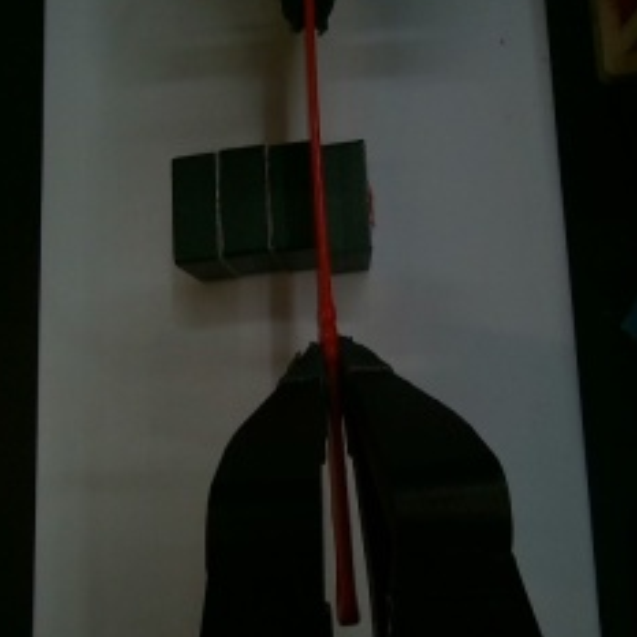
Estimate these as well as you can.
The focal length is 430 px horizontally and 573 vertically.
Need depth of the surface at (545, 362) from the camera. Answer in centimetres.
17.8
How far is the surface at (50, 176) from where the picture was taken? Answer in centimetres.
19.7
Looking at this photo, what's the depth of the surface at (586, 564)? Answer in centimetres.
17.3
